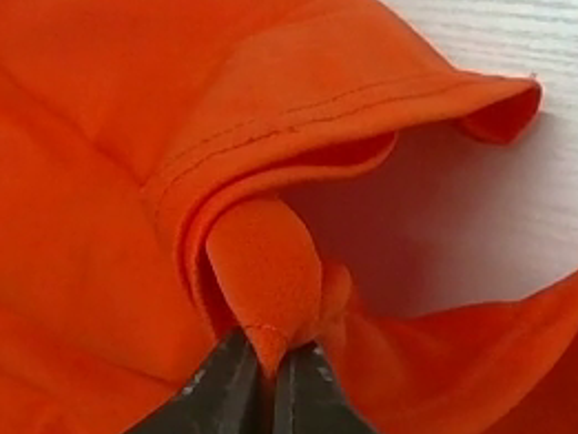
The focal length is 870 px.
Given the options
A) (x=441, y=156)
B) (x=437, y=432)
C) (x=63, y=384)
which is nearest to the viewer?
(x=437, y=432)

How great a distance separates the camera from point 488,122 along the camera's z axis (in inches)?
10.52

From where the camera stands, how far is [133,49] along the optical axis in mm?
315

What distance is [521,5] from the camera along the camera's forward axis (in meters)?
0.277

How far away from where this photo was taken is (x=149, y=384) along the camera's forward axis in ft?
1.018

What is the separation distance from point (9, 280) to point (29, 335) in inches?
1.11

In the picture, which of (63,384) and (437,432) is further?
(63,384)

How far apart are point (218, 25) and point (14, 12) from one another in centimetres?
9.0

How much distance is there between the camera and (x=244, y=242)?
5.83 inches

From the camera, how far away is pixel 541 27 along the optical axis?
274 millimetres

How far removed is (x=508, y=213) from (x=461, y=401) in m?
0.067

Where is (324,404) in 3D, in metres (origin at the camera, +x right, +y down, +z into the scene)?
(0.004, 0.023, 0.107)

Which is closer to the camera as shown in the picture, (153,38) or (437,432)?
(437,432)

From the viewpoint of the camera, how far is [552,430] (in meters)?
0.248

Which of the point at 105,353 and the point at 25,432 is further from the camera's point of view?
the point at 25,432

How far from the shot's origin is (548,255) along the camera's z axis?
268mm

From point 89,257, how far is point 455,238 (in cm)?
12.6

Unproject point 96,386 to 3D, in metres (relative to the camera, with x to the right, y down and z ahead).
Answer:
(-0.072, 0.064, 0.323)

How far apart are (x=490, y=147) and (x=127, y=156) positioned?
0.126 meters

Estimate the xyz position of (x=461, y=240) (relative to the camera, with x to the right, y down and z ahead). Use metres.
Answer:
(0.056, 0.008, 0.280)

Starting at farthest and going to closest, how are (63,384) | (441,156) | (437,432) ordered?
1. (63,384)
2. (441,156)
3. (437,432)

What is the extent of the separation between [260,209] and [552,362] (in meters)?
0.119

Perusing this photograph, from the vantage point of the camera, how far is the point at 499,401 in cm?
23.5
